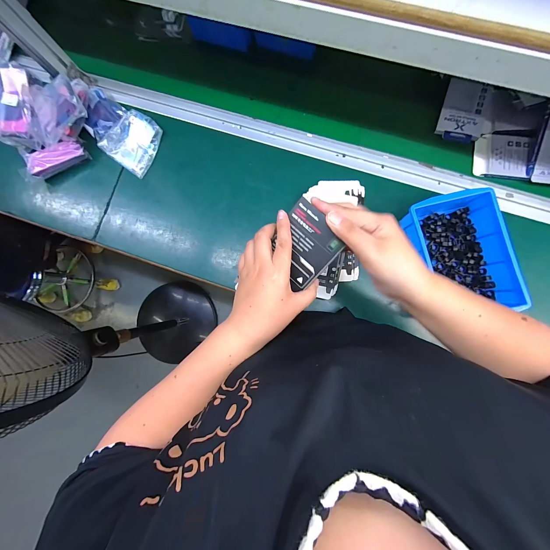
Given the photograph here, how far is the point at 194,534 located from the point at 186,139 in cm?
55.8

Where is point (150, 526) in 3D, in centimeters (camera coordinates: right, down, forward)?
(-6.9, 14.0, 13.6)

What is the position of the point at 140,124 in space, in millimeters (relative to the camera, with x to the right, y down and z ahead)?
(-261, -292, 475)

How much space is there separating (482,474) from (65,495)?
11.82 inches

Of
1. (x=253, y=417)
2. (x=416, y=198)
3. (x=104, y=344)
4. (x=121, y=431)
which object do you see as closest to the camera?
(x=253, y=417)

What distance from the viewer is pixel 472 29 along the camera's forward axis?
0.816 feet

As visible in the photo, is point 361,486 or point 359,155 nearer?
point 361,486

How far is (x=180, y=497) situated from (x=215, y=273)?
13.86 inches

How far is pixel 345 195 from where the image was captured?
43.7 cm

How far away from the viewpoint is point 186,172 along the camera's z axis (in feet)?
1.61

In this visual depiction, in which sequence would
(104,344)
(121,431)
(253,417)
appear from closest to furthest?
(253,417)
(121,431)
(104,344)

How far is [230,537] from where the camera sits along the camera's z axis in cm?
12.2

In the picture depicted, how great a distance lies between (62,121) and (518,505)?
0.71m

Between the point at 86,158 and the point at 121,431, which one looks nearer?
the point at 121,431

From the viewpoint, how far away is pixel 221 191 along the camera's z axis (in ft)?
1.59

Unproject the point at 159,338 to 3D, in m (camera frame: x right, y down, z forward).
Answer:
(-0.573, 0.313, 1.210)

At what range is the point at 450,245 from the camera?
1.402 feet

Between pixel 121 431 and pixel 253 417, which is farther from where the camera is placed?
pixel 121 431

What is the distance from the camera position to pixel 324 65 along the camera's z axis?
19.54 inches

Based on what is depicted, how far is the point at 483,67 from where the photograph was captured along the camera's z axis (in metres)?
0.28

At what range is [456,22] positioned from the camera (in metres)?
0.25

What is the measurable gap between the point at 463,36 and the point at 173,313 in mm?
1369

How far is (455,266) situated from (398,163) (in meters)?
0.21
